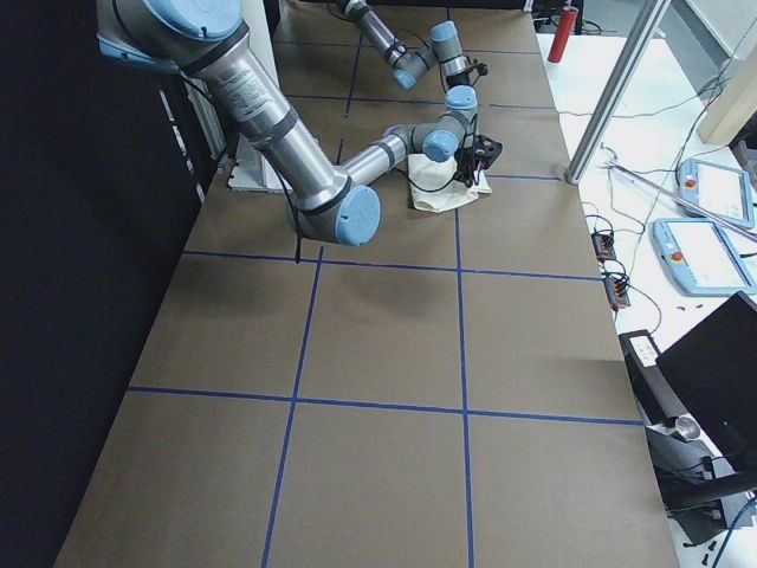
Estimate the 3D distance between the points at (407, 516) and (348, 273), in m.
0.616
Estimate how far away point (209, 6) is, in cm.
55.4
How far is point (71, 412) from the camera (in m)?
0.915
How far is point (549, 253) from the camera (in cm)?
126.9
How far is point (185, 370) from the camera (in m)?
1.057
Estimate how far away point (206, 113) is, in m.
1.298
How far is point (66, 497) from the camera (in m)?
0.921
